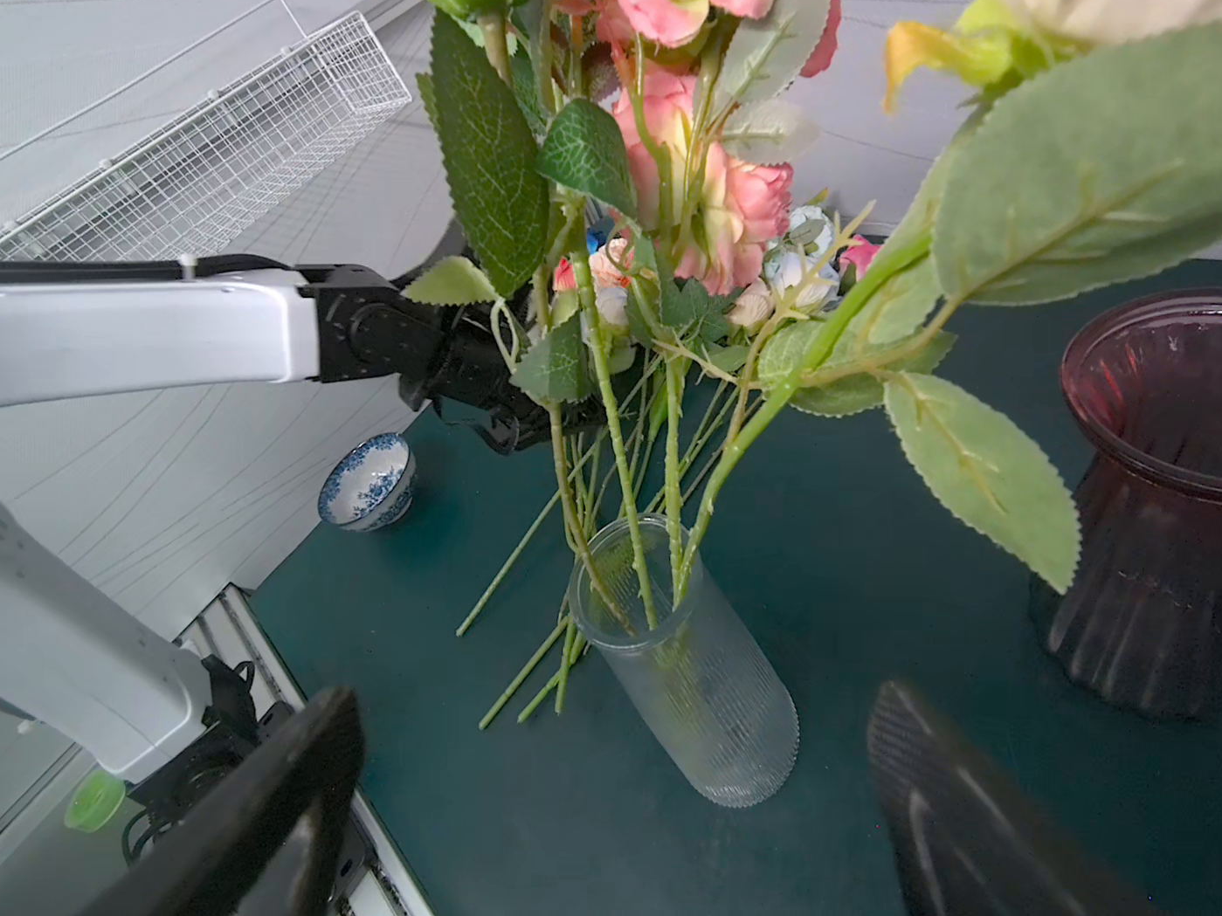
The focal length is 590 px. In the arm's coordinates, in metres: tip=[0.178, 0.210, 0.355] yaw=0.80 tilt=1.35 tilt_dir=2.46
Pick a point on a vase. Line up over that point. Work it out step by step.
Vase: at (700, 681)
Where the gripper would land: below the image
Offset right in the image ≈ -0.027 m
Offset up in the image ≈ 0.097 m
Image right, in the arm's axes = (cos(yaw), sin(yaw)) = (cos(0.80), sin(0.80)) = (0.697, 0.717)
Image up, in the arm's axes = (-sin(yaw), cos(yaw)) = (-0.717, 0.697)
Move = offset right · image right + offset up · image up = -0.027 · (0.697, 0.717) + 0.097 · (-0.717, 0.697) = (-0.088, 0.048) m
Target = tip + move = (0.178, 0.210) + (-0.088, 0.048) = (0.090, 0.258) m
Length of the move = √((-0.088)² + 0.048²) = 0.100 m
Already lined up (within 0.02 m)? 0.100 ≥ 0.02, so no
